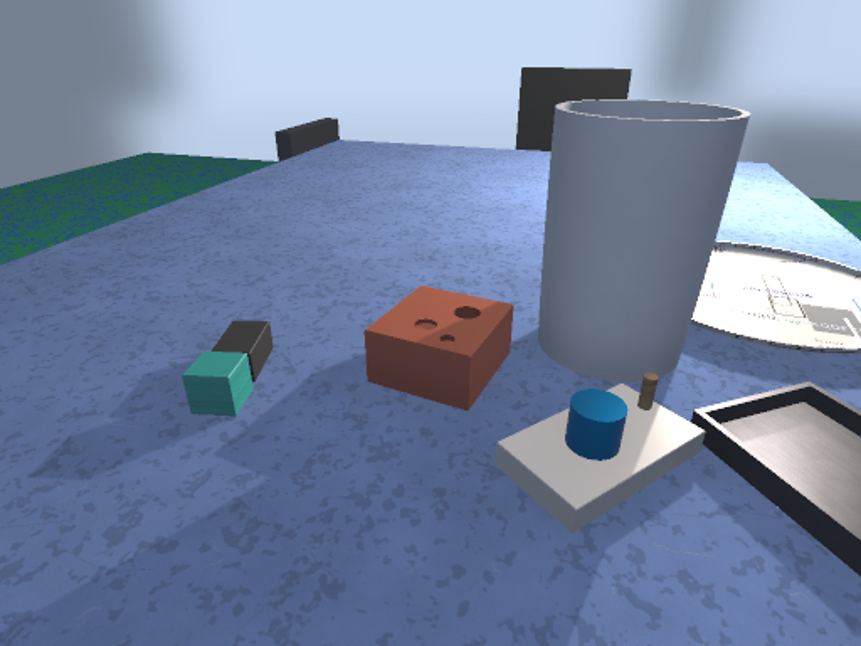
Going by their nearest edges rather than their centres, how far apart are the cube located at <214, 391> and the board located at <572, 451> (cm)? 17.2
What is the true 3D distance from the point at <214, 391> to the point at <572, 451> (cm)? 22.6
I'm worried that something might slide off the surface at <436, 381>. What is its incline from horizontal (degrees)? 90
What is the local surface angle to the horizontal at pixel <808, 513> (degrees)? 89
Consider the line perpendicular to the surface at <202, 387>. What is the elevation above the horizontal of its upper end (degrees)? 0
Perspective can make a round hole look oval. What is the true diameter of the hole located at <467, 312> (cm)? 2.0
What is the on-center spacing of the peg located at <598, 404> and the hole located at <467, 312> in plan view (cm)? 13.2
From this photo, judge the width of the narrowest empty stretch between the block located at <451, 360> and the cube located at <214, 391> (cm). 8.1
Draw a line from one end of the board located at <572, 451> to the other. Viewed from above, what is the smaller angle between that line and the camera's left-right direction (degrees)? 34
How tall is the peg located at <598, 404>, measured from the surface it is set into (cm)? 2.7
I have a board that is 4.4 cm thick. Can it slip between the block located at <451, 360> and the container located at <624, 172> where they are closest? no
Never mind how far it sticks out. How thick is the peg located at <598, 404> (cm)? 3.1
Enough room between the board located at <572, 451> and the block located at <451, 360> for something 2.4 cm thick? yes
